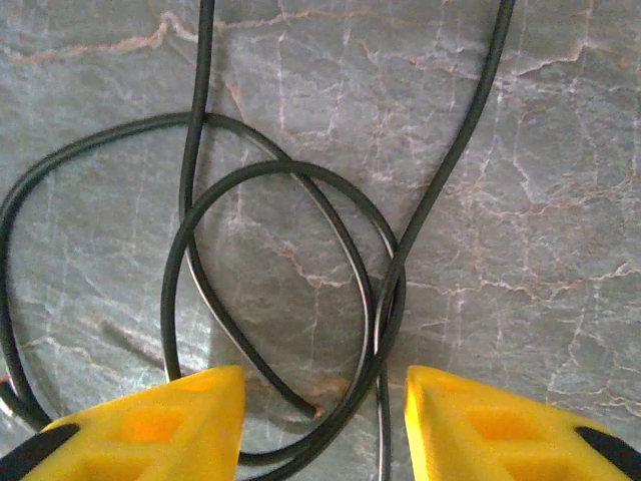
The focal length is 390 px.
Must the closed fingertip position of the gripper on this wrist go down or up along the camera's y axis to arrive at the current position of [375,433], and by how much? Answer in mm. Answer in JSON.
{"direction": "down", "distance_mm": 20}

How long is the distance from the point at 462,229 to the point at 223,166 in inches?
2.55

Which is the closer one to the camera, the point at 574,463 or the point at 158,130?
the point at 574,463

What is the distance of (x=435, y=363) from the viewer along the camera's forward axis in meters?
0.107

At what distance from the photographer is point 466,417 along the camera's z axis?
0.225 feet

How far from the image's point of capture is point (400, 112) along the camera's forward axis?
0.101m

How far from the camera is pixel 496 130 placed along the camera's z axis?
0.101m

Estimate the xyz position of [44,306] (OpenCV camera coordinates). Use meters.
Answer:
(-0.077, 0.019, 0.106)

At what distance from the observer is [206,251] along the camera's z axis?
104mm

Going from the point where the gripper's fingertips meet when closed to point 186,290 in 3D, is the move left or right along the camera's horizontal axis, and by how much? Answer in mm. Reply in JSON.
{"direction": "left", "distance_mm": 37}

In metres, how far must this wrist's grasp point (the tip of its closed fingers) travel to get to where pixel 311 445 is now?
0.024

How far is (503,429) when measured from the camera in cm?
7.2

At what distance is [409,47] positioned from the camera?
9.9 cm

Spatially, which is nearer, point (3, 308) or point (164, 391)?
point (164, 391)

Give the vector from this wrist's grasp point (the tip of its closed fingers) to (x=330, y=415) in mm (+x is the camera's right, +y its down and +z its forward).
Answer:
(1, 14, 13)

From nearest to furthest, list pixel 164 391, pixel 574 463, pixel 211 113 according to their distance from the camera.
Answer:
pixel 574 463 → pixel 164 391 → pixel 211 113

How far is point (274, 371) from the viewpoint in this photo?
0.351ft

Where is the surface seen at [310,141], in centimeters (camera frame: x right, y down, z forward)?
(-0.4, -2.5, 10.1)

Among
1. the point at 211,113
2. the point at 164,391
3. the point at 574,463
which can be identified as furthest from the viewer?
the point at 211,113

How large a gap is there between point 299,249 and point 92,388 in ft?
0.230

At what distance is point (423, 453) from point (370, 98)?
0.082 metres

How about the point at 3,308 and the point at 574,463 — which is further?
the point at 3,308

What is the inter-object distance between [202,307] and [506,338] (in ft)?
0.272

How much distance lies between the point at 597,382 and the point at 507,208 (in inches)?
2.17

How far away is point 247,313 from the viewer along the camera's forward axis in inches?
4.17

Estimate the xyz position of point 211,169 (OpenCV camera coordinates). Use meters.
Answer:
(-0.029, -0.018, 0.102)

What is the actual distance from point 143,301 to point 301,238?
0.046 m
